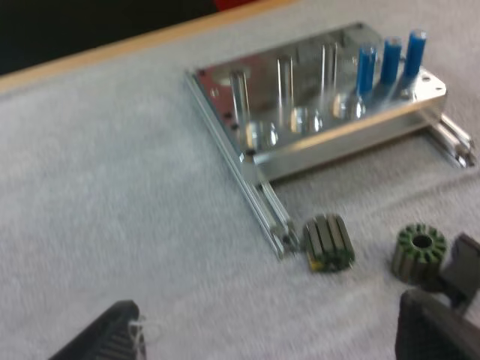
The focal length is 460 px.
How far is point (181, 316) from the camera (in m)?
0.41
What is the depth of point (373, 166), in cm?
51.1
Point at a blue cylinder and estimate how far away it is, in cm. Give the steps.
Location: (392, 50)
Edges: (388, 85), (394, 36)
Apparent span = sqrt((394 - 388)^2 + (85 - 36)^2) = 49 px
True span ≈ 5.2 cm
Distance from the camera = focal length * true span / apparent span = 460 * 5.2 / 49 = 48.8 cm
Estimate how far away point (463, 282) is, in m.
0.39
